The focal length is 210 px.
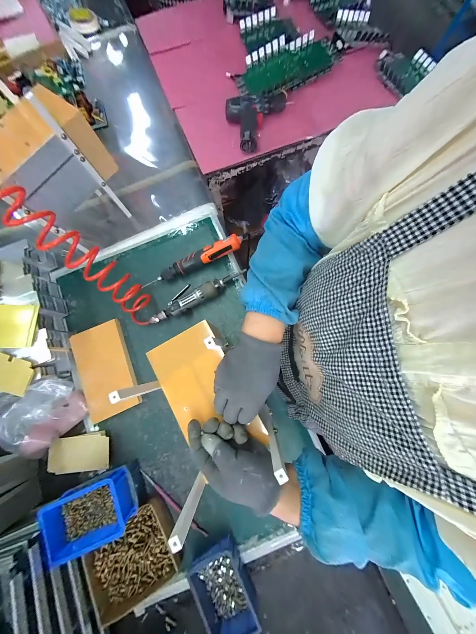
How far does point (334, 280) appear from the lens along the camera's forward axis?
8.60 inches

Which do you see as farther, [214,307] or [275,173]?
[275,173]

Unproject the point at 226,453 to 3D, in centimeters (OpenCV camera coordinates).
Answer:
(-1.5, 17.7, 26.5)

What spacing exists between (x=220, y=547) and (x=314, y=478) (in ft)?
1.155

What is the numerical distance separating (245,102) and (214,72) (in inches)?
9.30

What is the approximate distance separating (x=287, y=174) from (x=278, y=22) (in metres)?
0.459

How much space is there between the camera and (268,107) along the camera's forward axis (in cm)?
63.9

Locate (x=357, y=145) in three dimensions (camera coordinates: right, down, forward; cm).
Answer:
(12.4, -17.8, 21.3)

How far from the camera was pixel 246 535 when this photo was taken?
0.459 metres

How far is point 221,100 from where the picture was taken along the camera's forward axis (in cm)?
72.3

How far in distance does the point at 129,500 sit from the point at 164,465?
85 mm

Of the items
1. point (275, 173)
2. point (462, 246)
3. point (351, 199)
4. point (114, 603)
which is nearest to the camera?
point (462, 246)

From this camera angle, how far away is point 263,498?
0.761 feet

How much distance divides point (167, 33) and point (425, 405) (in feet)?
4.151

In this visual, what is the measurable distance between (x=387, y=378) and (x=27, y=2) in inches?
73.81

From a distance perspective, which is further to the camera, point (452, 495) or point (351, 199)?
point (351, 199)

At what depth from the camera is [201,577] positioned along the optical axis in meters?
0.418

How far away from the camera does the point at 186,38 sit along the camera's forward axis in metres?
0.717

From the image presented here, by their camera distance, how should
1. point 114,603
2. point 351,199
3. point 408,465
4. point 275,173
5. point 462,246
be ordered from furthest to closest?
point 275,173, point 114,603, point 351,199, point 408,465, point 462,246

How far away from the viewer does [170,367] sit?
35.1 cm

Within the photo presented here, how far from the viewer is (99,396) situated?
0.504m

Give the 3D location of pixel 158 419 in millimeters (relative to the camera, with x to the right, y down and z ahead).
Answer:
(-198, 256, 510)

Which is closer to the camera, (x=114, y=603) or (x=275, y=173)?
(x=114, y=603)
